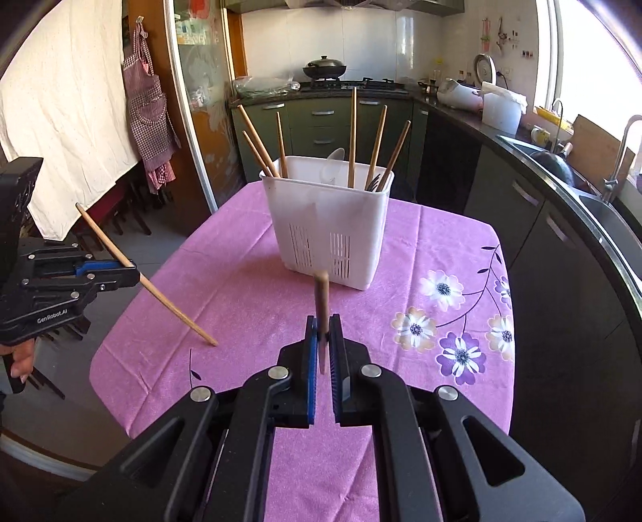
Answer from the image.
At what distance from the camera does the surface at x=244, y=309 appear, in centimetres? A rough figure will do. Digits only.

33

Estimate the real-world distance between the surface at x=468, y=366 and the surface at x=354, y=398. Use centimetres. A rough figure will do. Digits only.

26

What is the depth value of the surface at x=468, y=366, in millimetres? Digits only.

246

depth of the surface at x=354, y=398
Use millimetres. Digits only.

73

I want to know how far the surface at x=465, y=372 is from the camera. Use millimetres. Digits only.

240

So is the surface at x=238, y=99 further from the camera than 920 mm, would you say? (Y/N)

Y

